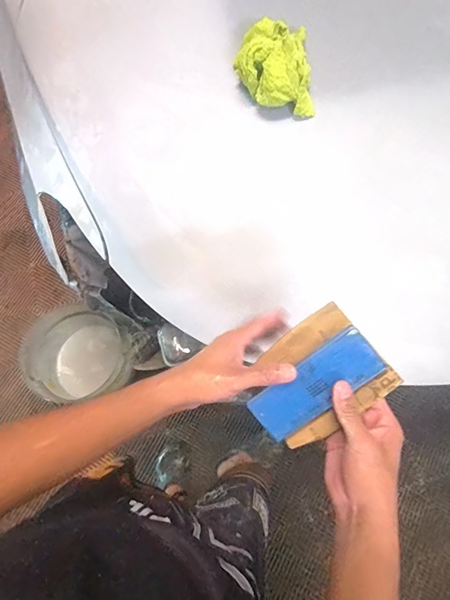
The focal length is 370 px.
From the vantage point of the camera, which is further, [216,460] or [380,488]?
[216,460]

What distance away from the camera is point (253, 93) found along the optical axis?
598 millimetres

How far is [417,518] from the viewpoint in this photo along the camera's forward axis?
1.326 metres

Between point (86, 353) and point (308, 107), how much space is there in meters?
1.118

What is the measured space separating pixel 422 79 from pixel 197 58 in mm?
394

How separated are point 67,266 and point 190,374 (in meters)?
0.566

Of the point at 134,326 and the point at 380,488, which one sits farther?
the point at 134,326

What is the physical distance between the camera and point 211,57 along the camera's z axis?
65.0 cm

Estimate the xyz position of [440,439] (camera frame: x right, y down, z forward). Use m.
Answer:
(0.826, 0.537, 1.404)

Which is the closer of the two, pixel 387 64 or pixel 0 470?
pixel 0 470

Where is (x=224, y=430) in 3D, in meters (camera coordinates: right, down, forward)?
(-0.003, 0.461, 1.298)

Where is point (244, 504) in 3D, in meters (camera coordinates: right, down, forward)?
(0.035, 0.359, 0.642)

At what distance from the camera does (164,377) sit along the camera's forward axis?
0.387 metres

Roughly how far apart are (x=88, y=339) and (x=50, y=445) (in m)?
1.048

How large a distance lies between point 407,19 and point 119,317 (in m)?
0.993

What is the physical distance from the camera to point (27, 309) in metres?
1.487

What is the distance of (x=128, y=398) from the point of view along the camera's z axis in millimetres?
374

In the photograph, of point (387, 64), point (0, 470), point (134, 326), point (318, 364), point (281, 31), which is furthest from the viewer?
point (134, 326)

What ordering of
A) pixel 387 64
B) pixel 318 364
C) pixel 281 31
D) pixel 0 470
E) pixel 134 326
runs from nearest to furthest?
pixel 0 470 → pixel 318 364 → pixel 281 31 → pixel 387 64 → pixel 134 326

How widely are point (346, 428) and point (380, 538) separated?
0.096m

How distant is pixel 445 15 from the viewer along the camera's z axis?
629 millimetres

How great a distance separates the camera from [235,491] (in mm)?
681

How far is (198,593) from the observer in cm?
38.9
